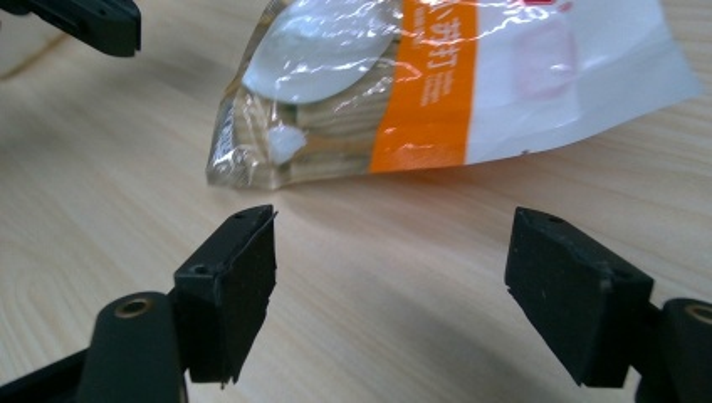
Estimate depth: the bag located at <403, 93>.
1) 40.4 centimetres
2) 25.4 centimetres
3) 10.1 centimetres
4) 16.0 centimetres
4)
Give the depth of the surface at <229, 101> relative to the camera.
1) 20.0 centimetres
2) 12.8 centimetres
1)
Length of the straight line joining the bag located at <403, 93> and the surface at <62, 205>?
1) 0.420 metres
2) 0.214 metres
2)
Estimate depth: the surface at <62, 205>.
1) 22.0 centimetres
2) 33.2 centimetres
1)
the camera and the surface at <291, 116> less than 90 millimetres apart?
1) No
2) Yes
1)
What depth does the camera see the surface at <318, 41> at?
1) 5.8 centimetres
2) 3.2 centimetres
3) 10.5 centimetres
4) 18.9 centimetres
4)
